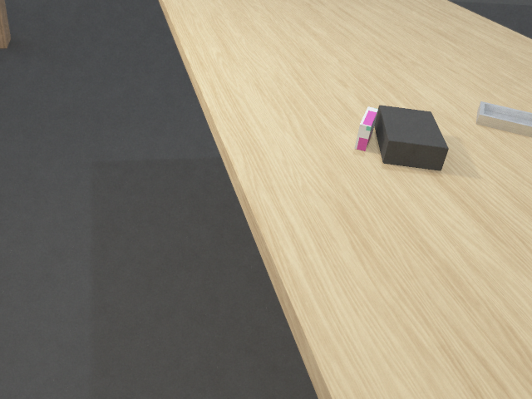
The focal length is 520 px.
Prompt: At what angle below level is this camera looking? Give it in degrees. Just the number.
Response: 33

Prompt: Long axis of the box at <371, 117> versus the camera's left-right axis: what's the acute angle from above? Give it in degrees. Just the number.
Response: 71

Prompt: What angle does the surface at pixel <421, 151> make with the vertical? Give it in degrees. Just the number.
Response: 0

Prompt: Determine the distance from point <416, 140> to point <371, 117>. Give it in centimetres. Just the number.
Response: 8

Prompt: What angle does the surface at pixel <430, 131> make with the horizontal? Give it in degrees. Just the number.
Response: 0

